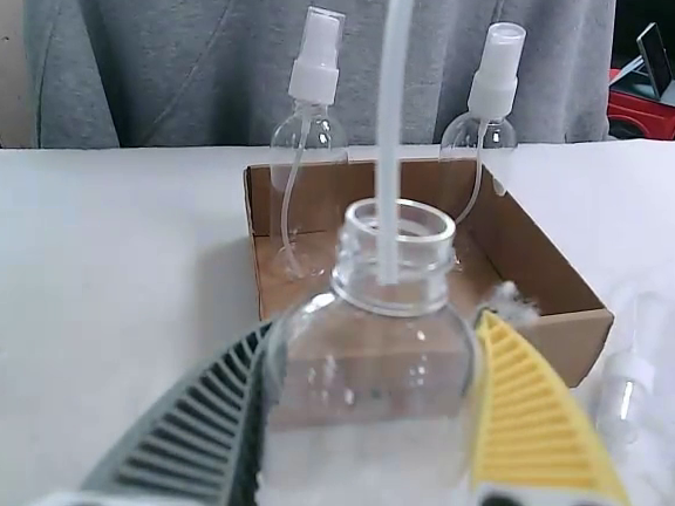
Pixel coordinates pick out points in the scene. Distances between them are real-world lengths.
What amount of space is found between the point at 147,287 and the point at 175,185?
137 mm

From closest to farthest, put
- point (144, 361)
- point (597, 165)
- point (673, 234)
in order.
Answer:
point (144, 361), point (673, 234), point (597, 165)

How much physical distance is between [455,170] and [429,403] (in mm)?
233

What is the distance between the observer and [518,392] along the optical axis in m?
0.100

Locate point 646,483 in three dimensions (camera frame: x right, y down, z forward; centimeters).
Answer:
(13.4, 10.0, 22.8)

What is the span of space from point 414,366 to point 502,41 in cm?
20.4

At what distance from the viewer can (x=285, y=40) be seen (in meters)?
0.451

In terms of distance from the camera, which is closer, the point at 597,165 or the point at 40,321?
the point at 40,321

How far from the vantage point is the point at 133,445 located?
0.088 metres

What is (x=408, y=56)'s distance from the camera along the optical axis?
1.524 feet

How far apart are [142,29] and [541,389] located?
47.1 cm

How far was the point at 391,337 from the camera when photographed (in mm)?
108

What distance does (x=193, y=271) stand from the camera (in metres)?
0.376

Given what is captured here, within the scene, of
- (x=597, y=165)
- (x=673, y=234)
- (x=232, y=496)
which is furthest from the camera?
(x=597, y=165)

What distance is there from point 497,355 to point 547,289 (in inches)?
8.16

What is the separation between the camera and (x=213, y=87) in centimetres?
48.6

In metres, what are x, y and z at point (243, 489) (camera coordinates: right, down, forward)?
(-0.015, 0.038, 0.086)

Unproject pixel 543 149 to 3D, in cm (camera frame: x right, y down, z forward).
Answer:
(20.2, -10.2, 51.7)

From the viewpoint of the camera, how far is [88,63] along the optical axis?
47.6cm

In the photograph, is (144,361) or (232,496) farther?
(144,361)

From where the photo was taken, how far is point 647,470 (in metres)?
0.234

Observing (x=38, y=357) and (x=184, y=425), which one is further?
(x=38, y=357)

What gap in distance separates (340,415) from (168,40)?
1.446 feet
